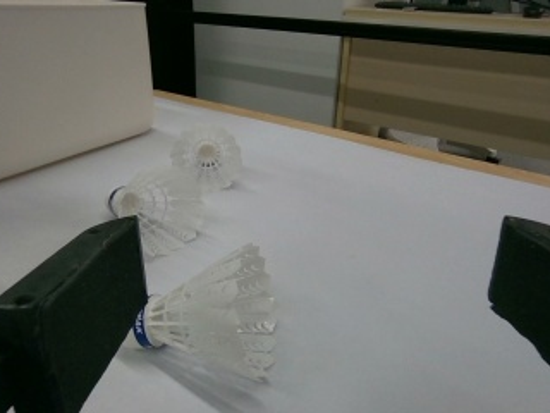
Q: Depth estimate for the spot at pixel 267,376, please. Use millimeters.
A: 180
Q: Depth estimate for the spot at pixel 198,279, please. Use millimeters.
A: 176
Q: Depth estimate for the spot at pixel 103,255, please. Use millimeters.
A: 77
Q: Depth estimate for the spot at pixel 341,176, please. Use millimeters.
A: 383
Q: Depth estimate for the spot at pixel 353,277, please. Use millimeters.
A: 246
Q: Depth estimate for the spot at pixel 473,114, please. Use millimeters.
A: 1287
